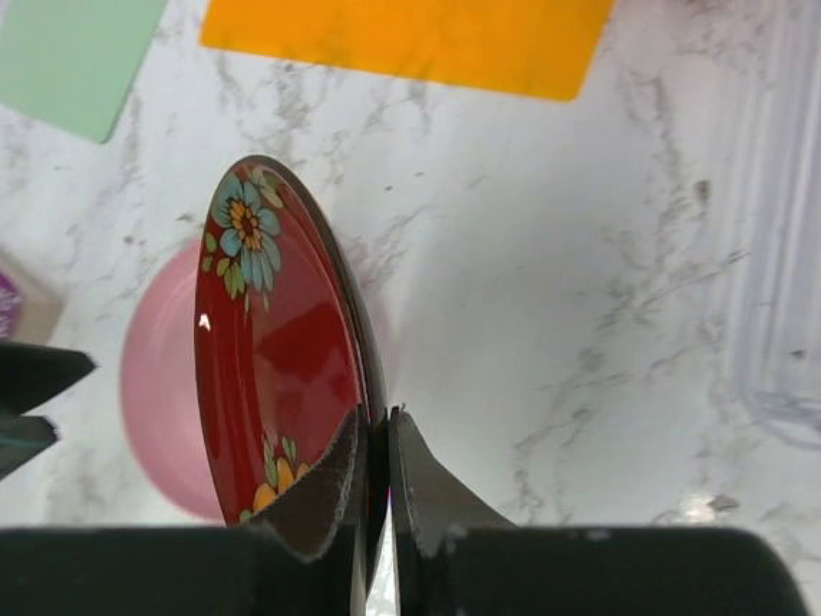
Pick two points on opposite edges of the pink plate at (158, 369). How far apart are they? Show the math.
Actual span ≈ 16.0 cm
Edges: (156, 278), (175, 502)
Span in the image = √((175 − 156)² + (502 − 278)²) = 225 px
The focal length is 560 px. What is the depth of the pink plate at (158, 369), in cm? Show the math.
Depth = focal length × actual span / span in the image = 560 × 16.0 / 225 = 39.8 cm
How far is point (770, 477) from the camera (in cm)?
27.0
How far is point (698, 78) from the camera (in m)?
0.30
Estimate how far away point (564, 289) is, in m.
0.32
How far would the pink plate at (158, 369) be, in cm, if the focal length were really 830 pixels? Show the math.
Depth = focal length × actual span / span in the image = 830 × 16.0 / 225 = 59.0 cm
